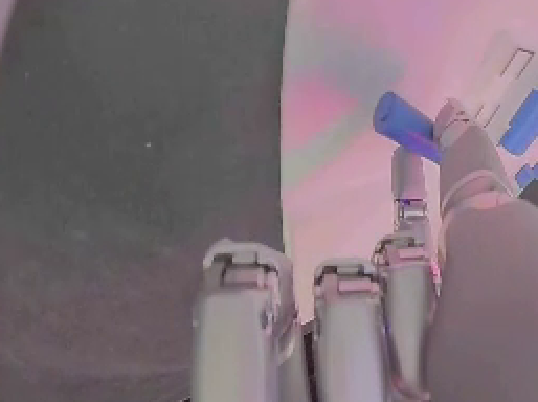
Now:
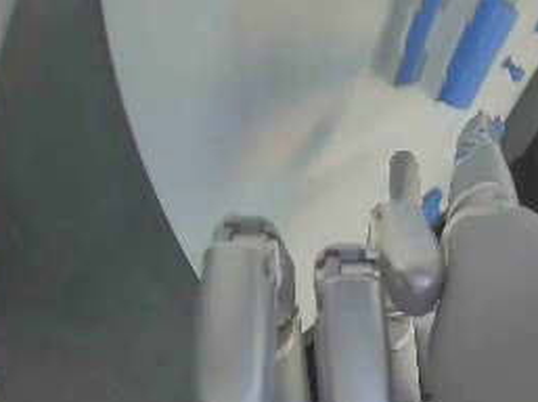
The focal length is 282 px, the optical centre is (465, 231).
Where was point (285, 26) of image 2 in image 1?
[407, 66]
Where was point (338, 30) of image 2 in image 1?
[439, 77]
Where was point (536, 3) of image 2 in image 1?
out of view
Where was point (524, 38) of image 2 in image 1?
out of view
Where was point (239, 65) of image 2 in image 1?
[369, 85]
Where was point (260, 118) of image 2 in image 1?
[370, 125]
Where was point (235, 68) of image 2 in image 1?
[365, 86]
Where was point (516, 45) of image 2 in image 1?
out of view
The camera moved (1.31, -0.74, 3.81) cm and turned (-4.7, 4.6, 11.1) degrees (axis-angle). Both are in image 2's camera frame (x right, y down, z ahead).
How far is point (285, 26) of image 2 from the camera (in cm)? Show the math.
In image 1: (407, 66)
Lens distortion: too large to triangulate
Depth by eye: about 7.7 cm
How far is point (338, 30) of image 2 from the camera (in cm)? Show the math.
In image 1: (439, 77)
Lens distortion: too large to triangulate
Depth by eye: about 9.6 cm
